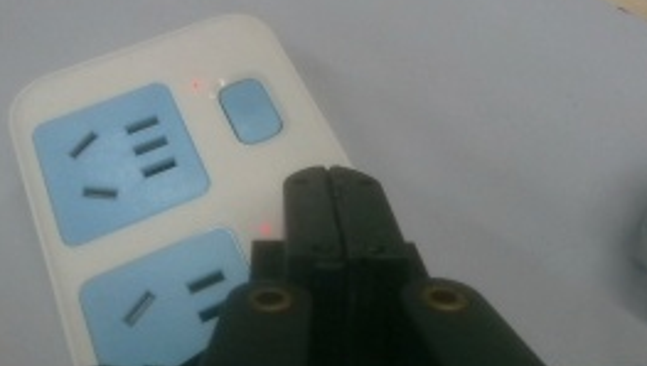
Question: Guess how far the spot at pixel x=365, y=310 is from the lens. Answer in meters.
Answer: About 0.080 meters from the camera.

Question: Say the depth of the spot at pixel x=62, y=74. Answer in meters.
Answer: It's 0.130 meters away.

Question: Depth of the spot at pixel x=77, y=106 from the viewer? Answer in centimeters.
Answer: Roughly 12.6 centimeters from the viewpoint.

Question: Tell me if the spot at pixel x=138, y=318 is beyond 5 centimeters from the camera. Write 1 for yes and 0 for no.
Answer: 1

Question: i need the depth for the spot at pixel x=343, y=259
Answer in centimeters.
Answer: About 7.9 centimeters.

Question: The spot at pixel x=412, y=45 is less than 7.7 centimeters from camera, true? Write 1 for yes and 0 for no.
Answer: 0

